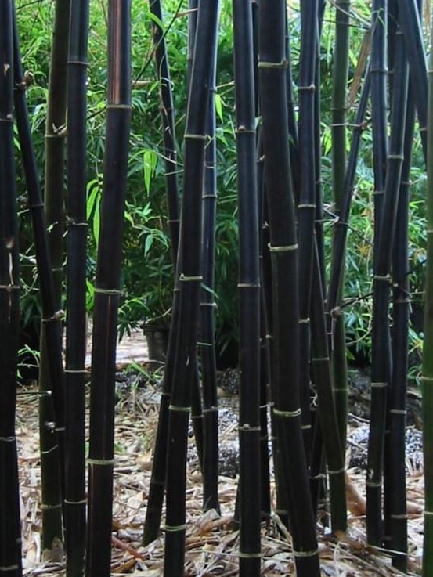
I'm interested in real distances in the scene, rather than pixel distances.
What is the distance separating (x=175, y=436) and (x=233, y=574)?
0.34m

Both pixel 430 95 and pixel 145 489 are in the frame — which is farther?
pixel 145 489

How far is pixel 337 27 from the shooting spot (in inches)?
55.5

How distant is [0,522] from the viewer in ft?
3.74

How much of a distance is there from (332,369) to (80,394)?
1.85ft

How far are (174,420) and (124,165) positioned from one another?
1.17 ft

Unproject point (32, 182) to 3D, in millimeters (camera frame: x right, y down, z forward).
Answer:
(-265, -153, 1254)

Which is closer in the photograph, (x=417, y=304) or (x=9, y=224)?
(x=9, y=224)

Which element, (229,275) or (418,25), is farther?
(229,275)

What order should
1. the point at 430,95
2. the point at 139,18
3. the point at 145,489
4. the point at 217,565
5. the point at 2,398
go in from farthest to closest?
the point at 139,18, the point at 145,489, the point at 217,565, the point at 2,398, the point at 430,95

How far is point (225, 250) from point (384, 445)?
146 cm

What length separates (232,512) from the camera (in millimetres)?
1701

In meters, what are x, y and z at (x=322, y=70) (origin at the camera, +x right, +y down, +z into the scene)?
(0.37, -0.77, 3.04)

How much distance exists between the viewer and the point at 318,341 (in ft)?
4.43

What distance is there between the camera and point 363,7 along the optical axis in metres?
2.08

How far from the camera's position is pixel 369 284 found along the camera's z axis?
9.70ft

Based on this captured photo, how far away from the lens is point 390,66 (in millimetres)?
1478

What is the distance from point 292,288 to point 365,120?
2.26 feet

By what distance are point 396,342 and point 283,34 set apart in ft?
1.94

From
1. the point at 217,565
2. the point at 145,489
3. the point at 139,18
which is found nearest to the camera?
the point at 217,565

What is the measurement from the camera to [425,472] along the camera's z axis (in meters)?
1.07

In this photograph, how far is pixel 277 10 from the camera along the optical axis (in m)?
0.95

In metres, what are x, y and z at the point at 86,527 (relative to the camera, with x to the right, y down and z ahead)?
(-0.16, 0.30, 1.13)
